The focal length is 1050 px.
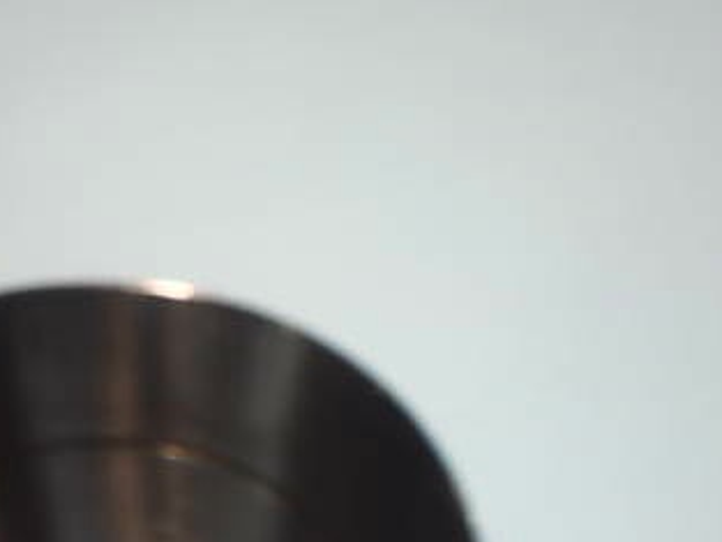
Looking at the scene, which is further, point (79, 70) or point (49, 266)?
point (79, 70)

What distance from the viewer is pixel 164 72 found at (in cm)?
34.0

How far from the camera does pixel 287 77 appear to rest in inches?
13.23

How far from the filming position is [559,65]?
0.339 metres

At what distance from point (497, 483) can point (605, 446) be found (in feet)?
0.082

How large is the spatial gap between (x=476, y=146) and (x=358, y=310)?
7.7 cm

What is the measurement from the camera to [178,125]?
1.035 feet

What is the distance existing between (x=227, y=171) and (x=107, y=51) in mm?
84

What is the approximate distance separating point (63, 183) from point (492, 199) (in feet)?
0.391

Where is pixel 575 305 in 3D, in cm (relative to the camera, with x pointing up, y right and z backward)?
(-0.8, 5.0, -25.3)

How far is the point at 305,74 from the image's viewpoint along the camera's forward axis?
33.7 centimetres

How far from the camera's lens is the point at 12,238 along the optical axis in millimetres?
273

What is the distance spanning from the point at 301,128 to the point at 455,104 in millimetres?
47

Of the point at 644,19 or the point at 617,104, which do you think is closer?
the point at 617,104

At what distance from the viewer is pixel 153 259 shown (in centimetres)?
26.7

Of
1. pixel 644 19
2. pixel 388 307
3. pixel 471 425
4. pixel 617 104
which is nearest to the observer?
pixel 471 425

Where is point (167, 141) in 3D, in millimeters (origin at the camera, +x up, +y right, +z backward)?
(38, -57, -309)

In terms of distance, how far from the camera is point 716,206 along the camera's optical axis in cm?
28.3

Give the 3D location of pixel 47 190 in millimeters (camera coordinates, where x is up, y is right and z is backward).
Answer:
(23, -88, -291)

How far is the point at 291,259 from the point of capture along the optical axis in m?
0.267

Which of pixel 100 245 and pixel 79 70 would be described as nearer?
pixel 100 245

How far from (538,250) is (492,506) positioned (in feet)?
0.270

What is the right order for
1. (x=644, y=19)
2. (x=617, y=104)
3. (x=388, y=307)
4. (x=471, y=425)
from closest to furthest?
(x=471, y=425) → (x=388, y=307) → (x=617, y=104) → (x=644, y=19)
